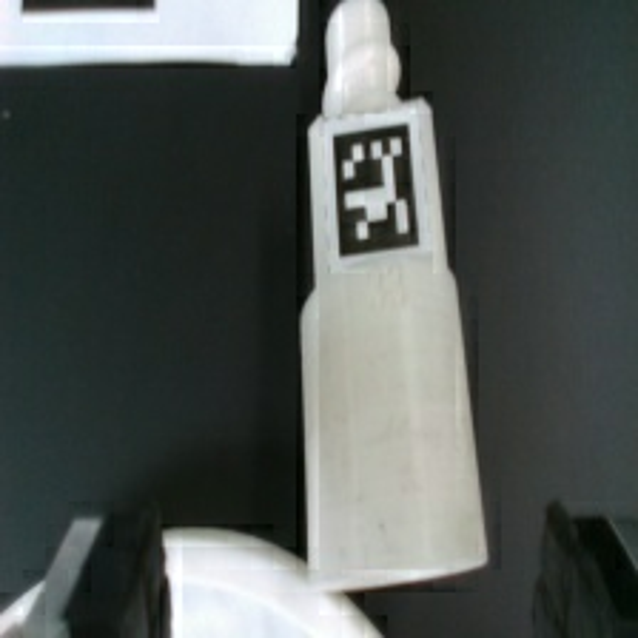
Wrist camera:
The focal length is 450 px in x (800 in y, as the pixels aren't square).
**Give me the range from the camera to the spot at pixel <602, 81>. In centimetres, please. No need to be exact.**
15 centimetres

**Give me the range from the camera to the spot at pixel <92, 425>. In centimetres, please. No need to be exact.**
14 centimetres

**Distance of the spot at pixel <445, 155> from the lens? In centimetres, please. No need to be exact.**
15 centimetres

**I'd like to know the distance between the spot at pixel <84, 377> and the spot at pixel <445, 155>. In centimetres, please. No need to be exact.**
12 centimetres

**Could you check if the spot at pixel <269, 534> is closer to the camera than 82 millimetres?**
No

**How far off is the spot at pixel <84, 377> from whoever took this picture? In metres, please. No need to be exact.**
0.14 metres

